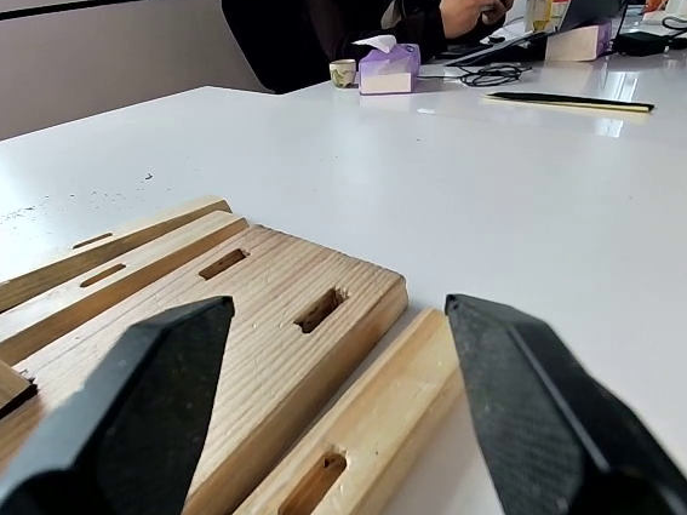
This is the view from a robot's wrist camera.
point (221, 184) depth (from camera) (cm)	42
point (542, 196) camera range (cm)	32
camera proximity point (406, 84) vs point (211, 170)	point (211, 170)
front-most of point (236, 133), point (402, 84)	point (236, 133)
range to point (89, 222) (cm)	37
